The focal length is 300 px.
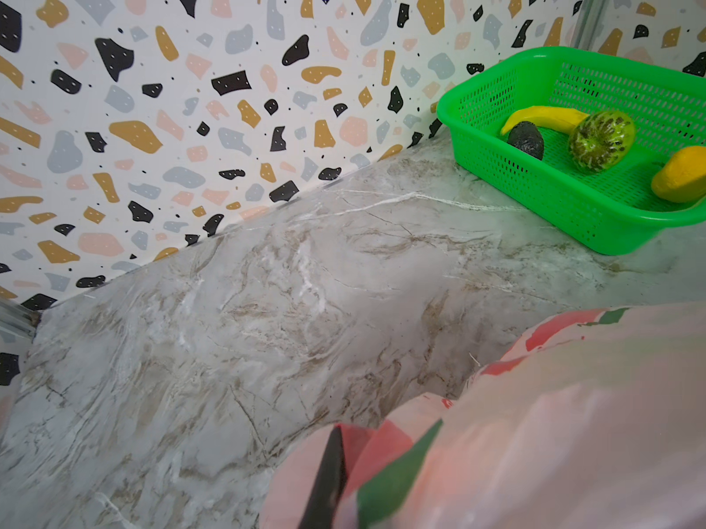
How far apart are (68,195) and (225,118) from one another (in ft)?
0.82

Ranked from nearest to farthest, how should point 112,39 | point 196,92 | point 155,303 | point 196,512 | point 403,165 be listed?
point 196,512 → point 112,39 → point 196,92 → point 155,303 → point 403,165

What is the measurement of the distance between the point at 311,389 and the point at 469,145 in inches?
16.07

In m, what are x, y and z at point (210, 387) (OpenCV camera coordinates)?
(-0.183, 0.148, 0.376)

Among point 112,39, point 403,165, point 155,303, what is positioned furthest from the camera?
point 403,165

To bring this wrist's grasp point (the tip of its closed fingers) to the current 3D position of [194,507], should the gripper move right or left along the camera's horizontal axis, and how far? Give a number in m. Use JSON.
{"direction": "left", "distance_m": 0.166}

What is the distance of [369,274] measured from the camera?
1.415 feet

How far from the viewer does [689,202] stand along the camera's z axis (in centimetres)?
39.3

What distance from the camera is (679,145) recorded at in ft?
1.40

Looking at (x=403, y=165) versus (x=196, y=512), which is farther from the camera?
(x=403, y=165)

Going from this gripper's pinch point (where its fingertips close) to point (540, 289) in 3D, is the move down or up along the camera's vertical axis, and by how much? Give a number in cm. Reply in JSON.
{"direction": "up", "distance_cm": 2.3}

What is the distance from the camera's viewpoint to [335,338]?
0.38 metres

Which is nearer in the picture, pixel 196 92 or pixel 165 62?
pixel 165 62

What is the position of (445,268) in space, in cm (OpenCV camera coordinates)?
(13.0, 0.6, 41.6)

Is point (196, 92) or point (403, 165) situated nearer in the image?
point (196, 92)

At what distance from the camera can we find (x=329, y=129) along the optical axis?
544 millimetres

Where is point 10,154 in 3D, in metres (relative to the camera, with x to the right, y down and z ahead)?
(-0.442, -0.133, 0.387)

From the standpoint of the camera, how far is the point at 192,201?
521mm

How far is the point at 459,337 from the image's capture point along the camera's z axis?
0.35 meters

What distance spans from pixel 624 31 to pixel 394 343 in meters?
0.67

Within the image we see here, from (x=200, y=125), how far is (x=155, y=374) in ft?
1.13

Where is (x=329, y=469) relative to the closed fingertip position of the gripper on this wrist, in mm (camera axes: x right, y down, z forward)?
(-6, -6, -21)

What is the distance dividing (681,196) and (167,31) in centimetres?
68.2

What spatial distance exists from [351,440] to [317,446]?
0.04 metres

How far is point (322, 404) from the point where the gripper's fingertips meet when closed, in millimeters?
266

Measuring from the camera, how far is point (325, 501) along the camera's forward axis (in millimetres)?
63

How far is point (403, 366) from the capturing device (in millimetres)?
347
